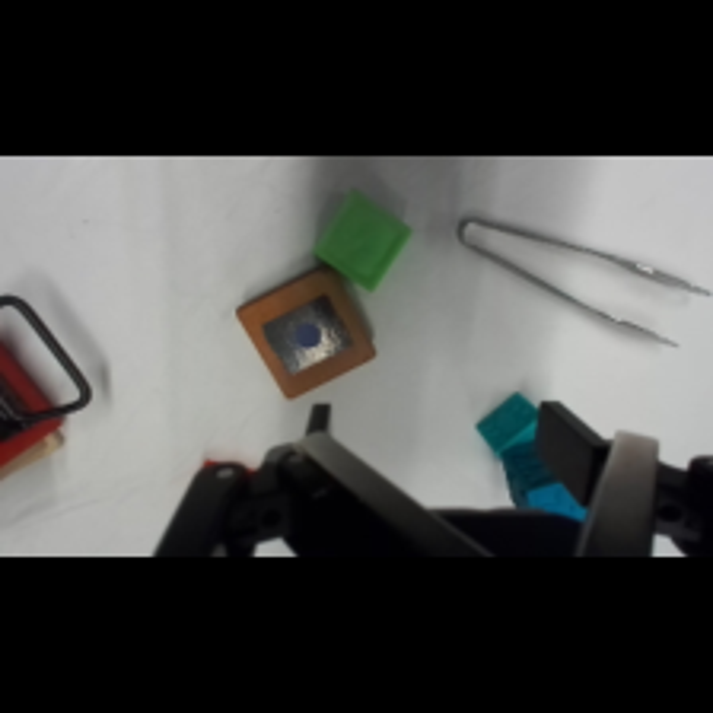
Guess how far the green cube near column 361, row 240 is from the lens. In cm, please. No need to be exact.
Approx. 29 centimetres
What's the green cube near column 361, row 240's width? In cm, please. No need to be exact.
Approx. 5 centimetres
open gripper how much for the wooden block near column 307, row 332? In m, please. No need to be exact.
Approx. 0.09 metres
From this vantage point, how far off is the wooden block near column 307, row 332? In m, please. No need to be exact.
Approx. 0.32 metres
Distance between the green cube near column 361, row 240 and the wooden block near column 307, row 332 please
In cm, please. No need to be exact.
Approx. 9 centimetres
